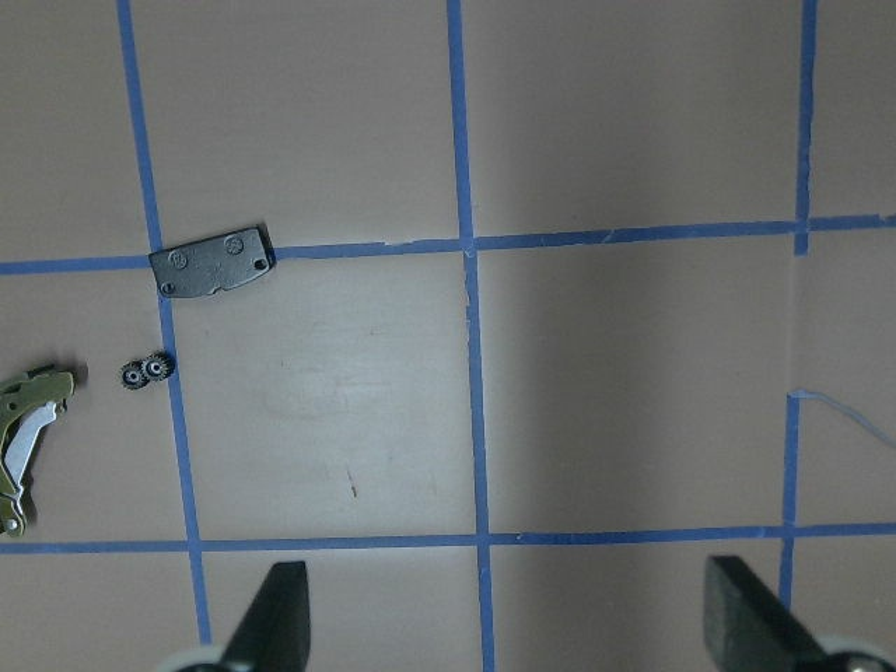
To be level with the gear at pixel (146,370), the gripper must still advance 345 mm.
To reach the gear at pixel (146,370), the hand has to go left.
